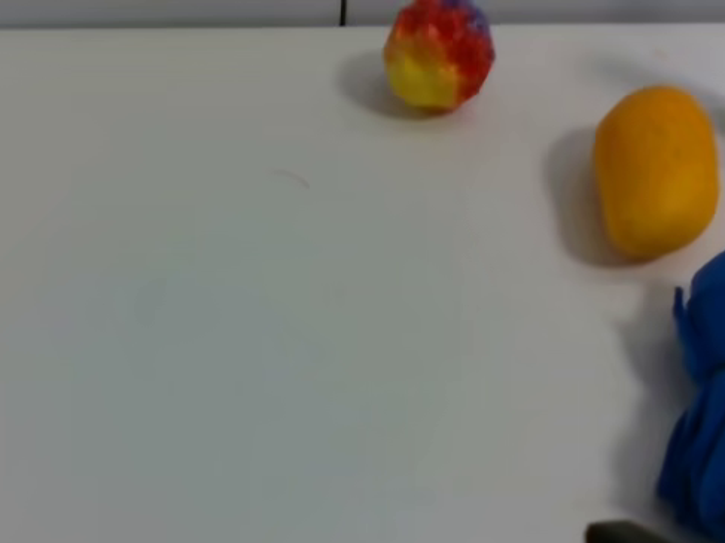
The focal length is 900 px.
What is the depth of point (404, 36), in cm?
55.3
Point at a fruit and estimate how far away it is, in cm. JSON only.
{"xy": [654, 149], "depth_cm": 49.1}
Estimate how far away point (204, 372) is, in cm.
46.6
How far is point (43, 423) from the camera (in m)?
0.45
